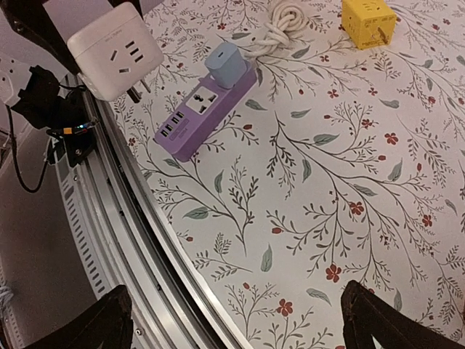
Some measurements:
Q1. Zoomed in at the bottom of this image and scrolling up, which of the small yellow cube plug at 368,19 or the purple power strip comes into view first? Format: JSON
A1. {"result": "the purple power strip"}

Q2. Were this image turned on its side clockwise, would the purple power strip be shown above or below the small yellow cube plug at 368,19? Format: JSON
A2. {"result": "above"}

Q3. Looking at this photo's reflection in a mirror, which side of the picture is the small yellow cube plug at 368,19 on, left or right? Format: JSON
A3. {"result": "left"}

